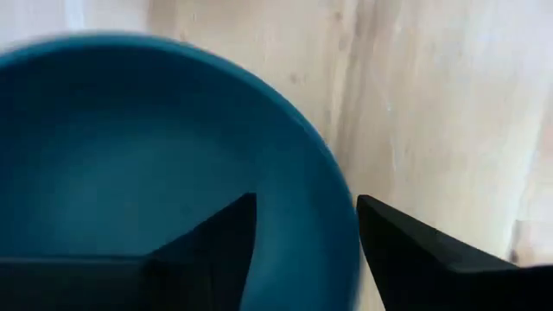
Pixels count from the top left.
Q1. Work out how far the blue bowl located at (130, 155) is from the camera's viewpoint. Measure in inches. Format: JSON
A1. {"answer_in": 5.0}

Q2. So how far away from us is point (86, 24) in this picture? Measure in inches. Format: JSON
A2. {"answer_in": 5.4}

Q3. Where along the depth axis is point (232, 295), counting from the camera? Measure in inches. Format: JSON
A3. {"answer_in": 2.9}

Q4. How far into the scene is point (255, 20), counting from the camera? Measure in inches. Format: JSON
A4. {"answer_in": 5.7}

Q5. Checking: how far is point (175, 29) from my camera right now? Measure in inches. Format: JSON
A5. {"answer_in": 5.6}

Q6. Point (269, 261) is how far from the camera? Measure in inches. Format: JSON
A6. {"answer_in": 5.2}

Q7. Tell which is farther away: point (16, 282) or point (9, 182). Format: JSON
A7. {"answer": "point (9, 182)"}

